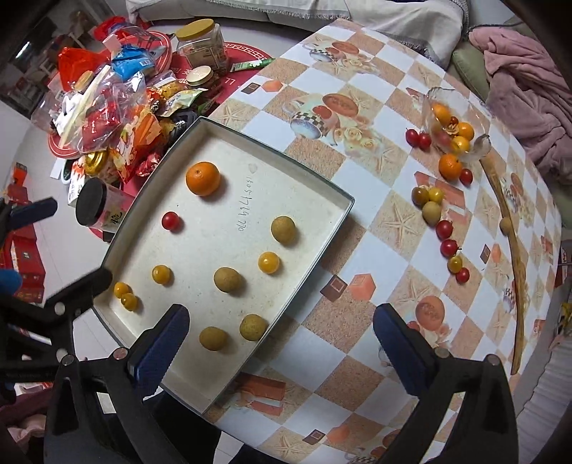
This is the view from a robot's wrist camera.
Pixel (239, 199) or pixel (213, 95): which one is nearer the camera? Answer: pixel (239, 199)
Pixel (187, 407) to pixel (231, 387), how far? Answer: 61 mm
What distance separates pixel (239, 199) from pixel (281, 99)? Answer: 162 mm
